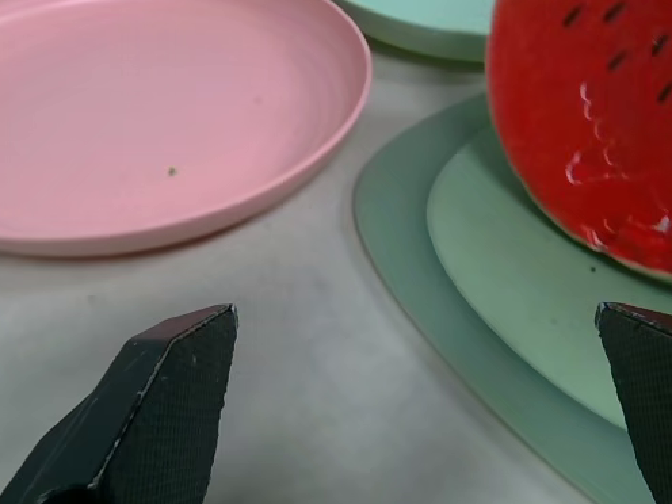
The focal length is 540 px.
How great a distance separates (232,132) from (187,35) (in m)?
0.073

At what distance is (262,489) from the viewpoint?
136 mm

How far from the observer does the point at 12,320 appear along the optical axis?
0.168m

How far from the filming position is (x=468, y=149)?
0.213 metres

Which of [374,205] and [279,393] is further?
[374,205]

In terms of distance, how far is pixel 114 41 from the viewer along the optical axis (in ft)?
0.850

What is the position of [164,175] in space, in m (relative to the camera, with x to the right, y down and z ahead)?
(-0.065, -0.029, 0.208)

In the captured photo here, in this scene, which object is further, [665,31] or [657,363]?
[665,31]

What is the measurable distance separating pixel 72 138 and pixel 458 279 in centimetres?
16.1

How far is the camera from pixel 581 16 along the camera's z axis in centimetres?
16.2

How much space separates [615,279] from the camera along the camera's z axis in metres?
0.174

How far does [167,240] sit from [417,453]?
0.328 ft

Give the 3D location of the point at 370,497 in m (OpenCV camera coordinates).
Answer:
(0.009, 0.064, 0.136)

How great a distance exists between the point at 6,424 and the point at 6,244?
0.169ft

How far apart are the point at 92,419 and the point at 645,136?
6.37 inches

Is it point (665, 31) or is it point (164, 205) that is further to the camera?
point (164, 205)

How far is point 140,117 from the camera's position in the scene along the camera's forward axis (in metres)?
0.230

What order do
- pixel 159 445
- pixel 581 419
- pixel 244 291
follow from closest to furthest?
pixel 159 445
pixel 581 419
pixel 244 291

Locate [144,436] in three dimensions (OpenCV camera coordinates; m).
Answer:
(-0.024, 0.023, 0.066)

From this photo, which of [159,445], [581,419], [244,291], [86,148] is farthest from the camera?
[86,148]

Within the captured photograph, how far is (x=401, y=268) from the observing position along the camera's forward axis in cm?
18.0

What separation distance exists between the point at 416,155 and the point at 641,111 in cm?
8.5

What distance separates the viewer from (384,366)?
16.0 cm
